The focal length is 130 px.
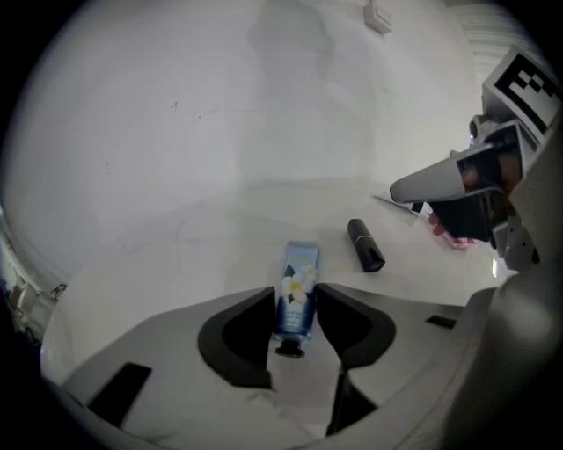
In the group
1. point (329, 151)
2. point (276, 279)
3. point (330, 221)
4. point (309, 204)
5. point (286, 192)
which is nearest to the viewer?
point (276, 279)

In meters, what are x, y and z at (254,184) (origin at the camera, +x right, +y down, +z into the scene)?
(-0.082, -0.094, 0.312)

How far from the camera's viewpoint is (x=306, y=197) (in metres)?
0.260

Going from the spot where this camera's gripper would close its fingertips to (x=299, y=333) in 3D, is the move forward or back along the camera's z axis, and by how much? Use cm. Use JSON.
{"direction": "back", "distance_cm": 3.4}

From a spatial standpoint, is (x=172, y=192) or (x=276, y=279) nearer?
(x=276, y=279)

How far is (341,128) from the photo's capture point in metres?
0.303

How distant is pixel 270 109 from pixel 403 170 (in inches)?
22.91

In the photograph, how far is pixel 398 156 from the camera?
0.404 m

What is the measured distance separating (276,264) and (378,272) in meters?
0.112

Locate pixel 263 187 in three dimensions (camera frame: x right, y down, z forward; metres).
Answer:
(-0.058, -0.082, 0.302)

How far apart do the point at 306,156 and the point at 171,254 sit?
34.3 cm

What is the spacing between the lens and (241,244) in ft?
0.502

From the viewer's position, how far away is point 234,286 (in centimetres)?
11.0

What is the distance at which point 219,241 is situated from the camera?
157 mm

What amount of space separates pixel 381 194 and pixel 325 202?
6.15 inches

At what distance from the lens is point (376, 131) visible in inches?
12.98

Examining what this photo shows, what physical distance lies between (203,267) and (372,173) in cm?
53.3

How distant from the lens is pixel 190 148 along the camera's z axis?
222mm

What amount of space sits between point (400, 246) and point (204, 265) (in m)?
0.250

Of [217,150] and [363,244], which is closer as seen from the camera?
[363,244]

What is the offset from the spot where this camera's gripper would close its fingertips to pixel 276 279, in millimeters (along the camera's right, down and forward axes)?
(-19, 0, 9)

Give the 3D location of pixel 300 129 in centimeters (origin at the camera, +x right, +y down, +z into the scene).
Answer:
(2.9, -22.3, 27.9)

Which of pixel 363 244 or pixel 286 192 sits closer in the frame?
pixel 363 244

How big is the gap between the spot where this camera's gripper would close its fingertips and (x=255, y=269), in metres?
0.044

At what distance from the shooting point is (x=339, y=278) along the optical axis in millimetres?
120

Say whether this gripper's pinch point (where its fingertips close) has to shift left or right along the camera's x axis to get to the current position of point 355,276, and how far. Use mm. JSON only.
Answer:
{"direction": "right", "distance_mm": 61}

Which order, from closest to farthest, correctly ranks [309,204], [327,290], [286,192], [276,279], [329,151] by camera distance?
1. [327,290]
2. [276,279]
3. [309,204]
4. [286,192]
5. [329,151]
